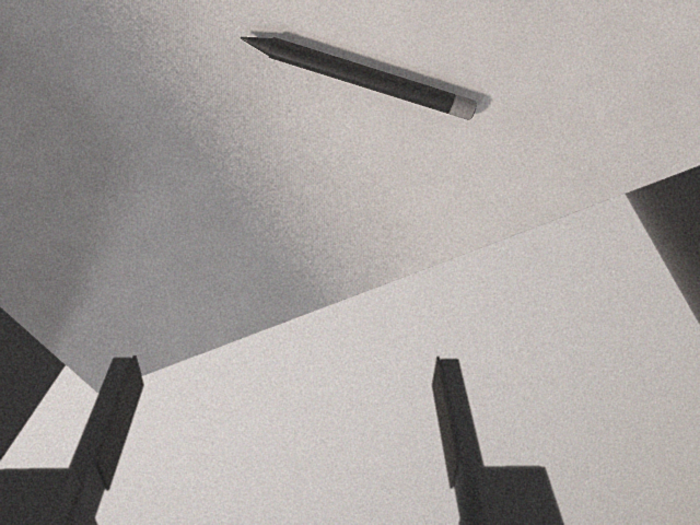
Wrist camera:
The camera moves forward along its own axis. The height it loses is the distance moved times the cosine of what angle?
37 degrees
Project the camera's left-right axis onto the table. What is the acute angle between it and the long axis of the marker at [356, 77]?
16 degrees
